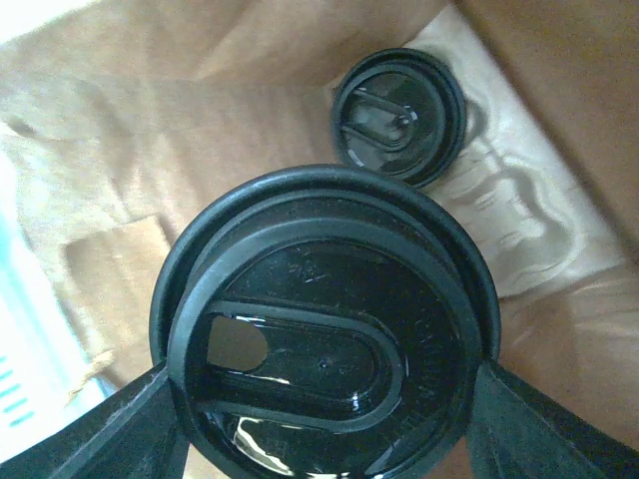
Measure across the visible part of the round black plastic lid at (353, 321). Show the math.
Physical span ~ 8.8 cm
Endpoints: (151, 321), (498, 321)
Span in pixels = 498 - 151 = 347 px
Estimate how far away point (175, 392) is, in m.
0.09
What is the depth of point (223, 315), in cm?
8.8
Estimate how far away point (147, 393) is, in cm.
7.8
